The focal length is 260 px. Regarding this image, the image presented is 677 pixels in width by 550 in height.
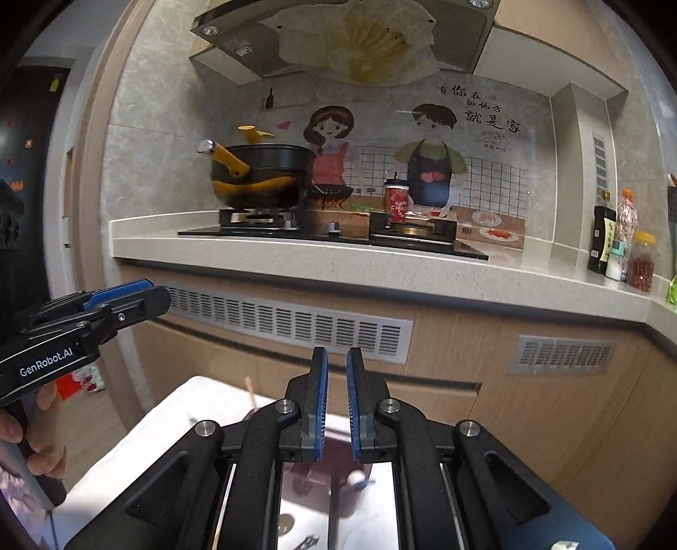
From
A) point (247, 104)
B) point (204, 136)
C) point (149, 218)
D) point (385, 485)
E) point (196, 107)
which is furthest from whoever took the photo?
point (247, 104)

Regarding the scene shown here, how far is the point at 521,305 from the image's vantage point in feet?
1.06

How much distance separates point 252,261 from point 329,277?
5.34 inches

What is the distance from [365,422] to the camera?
0.08m

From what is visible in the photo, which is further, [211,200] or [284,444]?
[211,200]

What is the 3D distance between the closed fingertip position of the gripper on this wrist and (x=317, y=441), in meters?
0.06

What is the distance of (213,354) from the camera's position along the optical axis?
1.770ft

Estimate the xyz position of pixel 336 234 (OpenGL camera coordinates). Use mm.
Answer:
(0, 106, -522)

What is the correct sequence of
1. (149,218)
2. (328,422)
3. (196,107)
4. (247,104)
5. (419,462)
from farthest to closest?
(247,104), (196,107), (149,218), (328,422), (419,462)

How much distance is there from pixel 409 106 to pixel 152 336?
1.15 metres

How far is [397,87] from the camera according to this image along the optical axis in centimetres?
75.6

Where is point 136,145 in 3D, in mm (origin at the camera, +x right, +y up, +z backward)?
(-611, 431, -528)

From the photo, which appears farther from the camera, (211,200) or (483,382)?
(211,200)

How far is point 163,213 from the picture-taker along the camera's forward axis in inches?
28.33

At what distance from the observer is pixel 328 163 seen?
907 mm

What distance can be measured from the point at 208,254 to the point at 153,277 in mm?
245

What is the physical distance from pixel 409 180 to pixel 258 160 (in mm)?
543

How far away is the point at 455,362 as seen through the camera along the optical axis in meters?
0.40

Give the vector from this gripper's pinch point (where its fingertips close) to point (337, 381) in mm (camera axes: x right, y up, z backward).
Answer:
(0, -141, -338)

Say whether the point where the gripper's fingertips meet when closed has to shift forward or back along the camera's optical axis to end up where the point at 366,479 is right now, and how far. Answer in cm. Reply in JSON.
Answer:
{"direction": "forward", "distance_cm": 11.2}

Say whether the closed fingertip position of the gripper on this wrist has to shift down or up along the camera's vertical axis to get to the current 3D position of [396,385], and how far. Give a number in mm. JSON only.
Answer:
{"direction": "down", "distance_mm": 142}

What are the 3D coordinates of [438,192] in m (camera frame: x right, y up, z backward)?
(0.362, 0.338, -0.837)

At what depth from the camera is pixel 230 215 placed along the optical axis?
2.253 feet

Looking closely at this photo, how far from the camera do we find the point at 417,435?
6.6 centimetres

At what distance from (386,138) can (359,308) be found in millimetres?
723

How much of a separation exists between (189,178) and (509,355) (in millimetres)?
1087

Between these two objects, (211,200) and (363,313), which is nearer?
(363,313)
